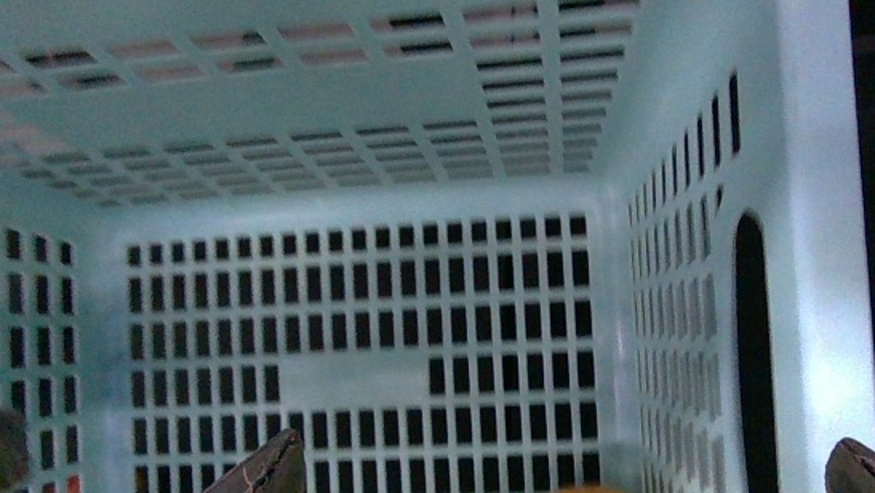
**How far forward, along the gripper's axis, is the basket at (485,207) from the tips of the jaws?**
268 millimeters

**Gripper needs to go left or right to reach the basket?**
left

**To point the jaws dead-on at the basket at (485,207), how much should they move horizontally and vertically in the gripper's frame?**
24 millimeters to the left, 59 millimeters down

